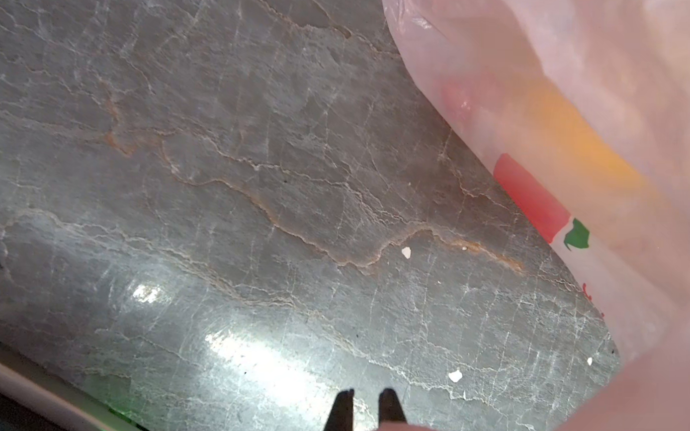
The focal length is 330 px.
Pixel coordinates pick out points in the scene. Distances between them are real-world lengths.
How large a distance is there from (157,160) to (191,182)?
0.062ft

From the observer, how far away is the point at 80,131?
0.173 metres

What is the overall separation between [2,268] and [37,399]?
0.061m

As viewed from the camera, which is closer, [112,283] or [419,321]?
[112,283]

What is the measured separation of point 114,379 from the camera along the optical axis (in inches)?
6.92

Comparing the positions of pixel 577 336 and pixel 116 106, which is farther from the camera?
pixel 577 336

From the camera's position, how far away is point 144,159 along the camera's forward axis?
0.177 m

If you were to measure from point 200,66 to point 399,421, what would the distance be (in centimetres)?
17.9

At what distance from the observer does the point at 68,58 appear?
0.564 ft

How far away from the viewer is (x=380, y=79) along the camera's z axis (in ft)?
0.644

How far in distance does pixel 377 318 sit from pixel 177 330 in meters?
0.107

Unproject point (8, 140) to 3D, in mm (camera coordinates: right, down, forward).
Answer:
(-157, -33, 168)

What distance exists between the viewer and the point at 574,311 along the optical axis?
21.9 cm

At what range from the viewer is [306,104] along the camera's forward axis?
190mm

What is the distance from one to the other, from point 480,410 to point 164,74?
258mm

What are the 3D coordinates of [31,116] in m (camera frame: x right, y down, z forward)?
(-0.148, -0.044, 0.170)

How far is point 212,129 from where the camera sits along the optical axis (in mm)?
182

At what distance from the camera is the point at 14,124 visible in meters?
0.169

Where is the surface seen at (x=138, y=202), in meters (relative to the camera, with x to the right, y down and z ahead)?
(-0.103, -0.006, 0.177)

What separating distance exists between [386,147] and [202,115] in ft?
0.330
